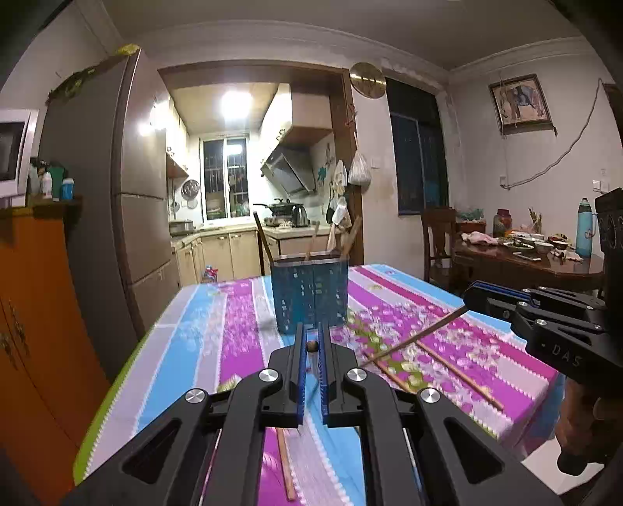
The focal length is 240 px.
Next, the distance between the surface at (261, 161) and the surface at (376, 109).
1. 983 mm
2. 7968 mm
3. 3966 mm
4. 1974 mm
4.
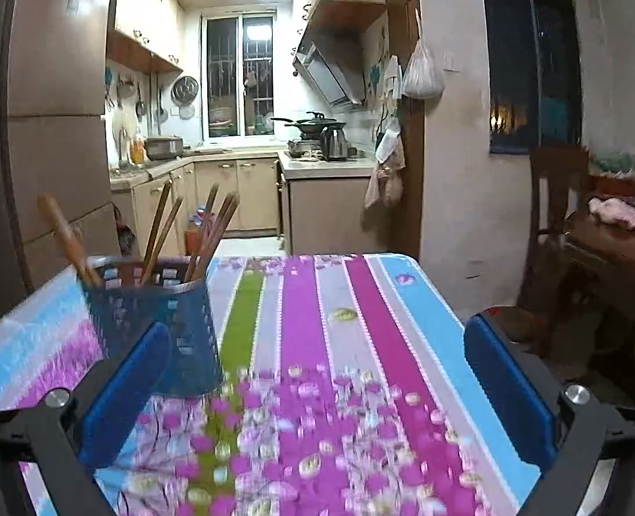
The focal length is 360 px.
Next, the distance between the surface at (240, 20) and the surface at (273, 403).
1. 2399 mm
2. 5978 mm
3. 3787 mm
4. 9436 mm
3.
